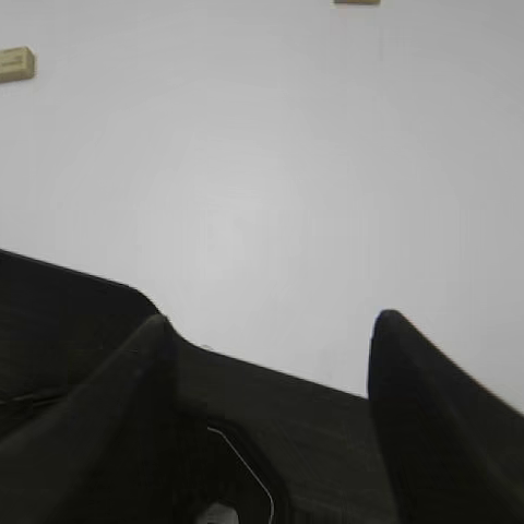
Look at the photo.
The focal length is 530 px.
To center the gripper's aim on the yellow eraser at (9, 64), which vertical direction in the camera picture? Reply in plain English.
Looks like up.

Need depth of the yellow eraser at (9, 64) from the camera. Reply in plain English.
Its depth is about 15.4 in.

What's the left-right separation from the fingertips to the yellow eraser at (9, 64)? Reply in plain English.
7.3 in left or so.

